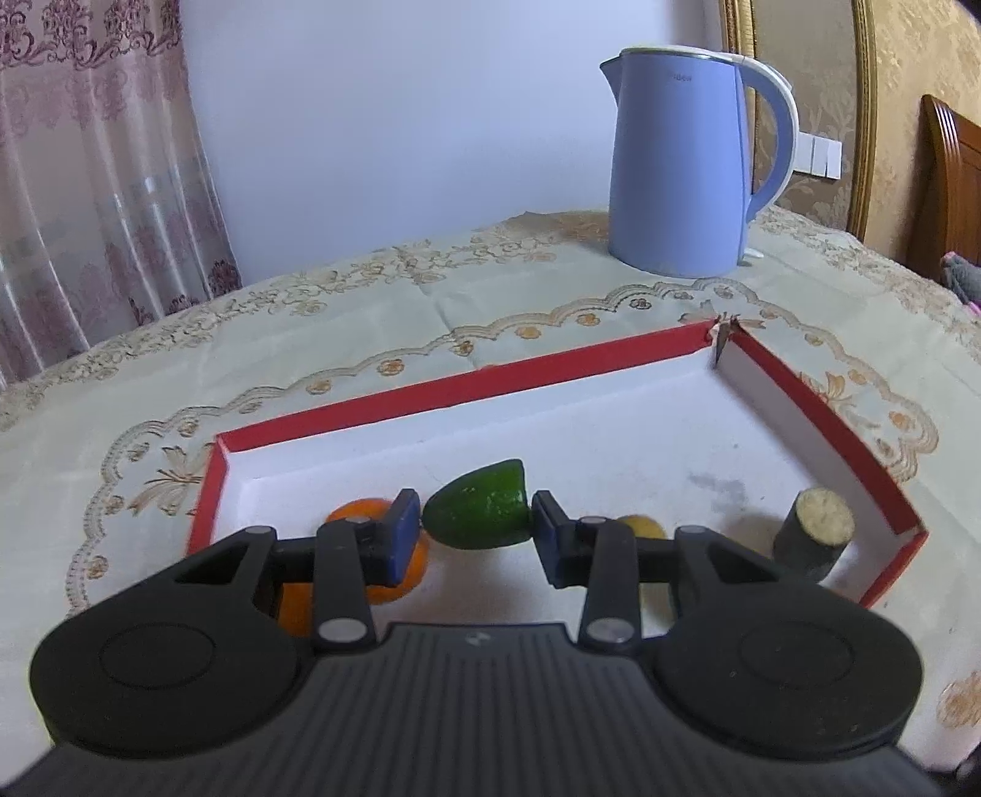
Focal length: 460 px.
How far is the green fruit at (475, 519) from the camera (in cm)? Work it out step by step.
Real size ≈ 2.6 cm
Endpoints: (469, 472), (480, 549)
Size in the image = √((480 − 469)² + (549 − 472)²) = 78 px
Distance from the camera = focal length × real size ÷ size in the image = 460 × 2.6 ÷ 78 = 15.3 cm
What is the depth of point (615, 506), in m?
0.206
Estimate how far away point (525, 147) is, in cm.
92.2
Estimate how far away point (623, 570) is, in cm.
7.8
